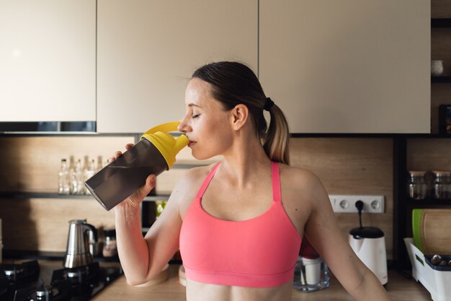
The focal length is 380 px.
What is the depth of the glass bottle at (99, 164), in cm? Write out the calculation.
Opposite edges: (99, 155), (98, 171)
Real size ≈ 8.2 cm
Size in pixels = √((99 − 98)² + (171 − 155)²) = 16 px
Depth = focal length × real size / size in pixels = 380 × 8.2 / 16 = 194.7 cm
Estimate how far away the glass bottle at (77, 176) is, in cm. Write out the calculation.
Opposite edges: (75, 159), (77, 194)
Real size ≈ 17.8 cm
Size in pixels = √((77 − 75)² + (194 − 159)²) = 35 px
Depth = focal length × real size / size in pixels = 380 × 17.8 / 35 = 193.3 cm
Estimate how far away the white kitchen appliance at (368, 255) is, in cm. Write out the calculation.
Opposite edges: (376, 227), (381, 284)
Real size ≈ 23.5 cm
Size in pixels = √((381 − 376)² + (284 − 227)²) = 57 px
Depth = focal length × real size / size in pixels = 380 × 23.5 / 57 = 156.7 cm
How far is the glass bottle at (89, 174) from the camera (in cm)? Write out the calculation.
Opposite edges: (90, 159), (88, 195)
Real size ≈ 18.5 cm
Size in pixels = √((90 − 88)² + (195 − 159)²) = 36 px
Depth = focal length × real size / size in pixels = 380 × 18.5 / 36 = 195.3 cm
